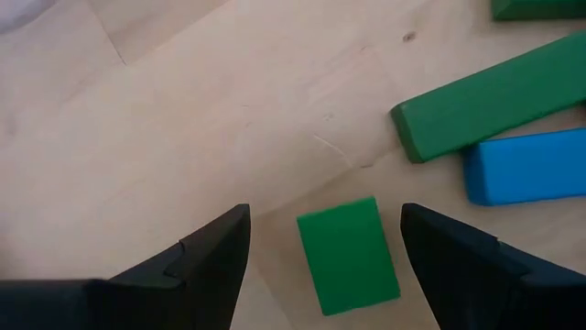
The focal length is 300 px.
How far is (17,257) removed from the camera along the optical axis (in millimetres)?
139

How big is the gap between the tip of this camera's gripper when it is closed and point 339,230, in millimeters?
7

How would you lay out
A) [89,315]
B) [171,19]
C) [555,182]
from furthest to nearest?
[171,19], [555,182], [89,315]

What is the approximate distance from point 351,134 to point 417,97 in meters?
0.03

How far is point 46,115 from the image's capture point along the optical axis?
136mm

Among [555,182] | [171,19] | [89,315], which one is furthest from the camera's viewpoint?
[171,19]

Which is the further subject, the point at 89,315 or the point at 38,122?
the point at 38,122

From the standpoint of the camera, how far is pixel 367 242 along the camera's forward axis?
10.7cm

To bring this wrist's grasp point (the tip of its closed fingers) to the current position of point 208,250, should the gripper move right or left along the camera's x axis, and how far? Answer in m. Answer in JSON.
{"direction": "left", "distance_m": 0.031}

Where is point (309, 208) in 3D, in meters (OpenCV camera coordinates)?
(0.006, 0.017, 0.129)

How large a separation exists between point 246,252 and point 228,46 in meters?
0.09

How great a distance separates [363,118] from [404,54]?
0.104 feet

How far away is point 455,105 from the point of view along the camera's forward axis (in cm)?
10.9

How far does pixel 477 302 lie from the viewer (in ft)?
0.22

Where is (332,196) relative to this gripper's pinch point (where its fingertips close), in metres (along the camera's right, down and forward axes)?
(0.006, -0.007, 0.019)

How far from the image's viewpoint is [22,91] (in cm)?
13.7

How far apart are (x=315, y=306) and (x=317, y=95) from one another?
9.2 centimetres

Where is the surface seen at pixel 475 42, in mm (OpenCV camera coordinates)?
(75, -52, 122)

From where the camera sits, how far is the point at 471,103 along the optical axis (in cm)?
10.8

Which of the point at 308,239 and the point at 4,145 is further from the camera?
the point at 4,145

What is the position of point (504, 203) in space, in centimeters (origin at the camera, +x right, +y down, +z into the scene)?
(7.9, 1.3, 11.1)

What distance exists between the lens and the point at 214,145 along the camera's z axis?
0.13 m

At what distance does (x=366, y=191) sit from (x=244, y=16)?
0.303 feet

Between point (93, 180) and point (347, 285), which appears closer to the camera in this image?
point (347, 285)

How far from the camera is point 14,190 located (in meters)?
0.14

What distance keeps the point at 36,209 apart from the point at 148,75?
8.3 cm

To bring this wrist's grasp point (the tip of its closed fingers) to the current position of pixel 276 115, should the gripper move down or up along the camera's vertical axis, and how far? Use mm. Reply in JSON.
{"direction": "up", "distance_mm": 42}
